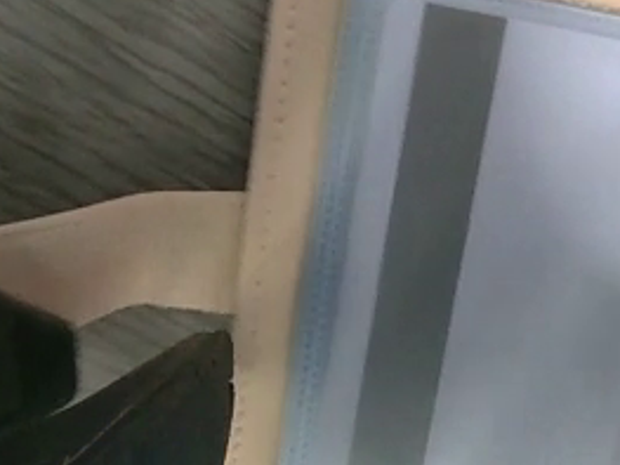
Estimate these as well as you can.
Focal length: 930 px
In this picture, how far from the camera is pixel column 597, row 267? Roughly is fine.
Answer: ~153 mm.
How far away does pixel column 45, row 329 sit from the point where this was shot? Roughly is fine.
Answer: ~144 mm.
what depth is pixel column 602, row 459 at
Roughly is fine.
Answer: ~161 mm.
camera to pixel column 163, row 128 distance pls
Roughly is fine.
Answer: ~156 mm.
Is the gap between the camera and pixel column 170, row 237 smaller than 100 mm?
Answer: No.
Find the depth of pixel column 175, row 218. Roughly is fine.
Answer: ~157 mm.
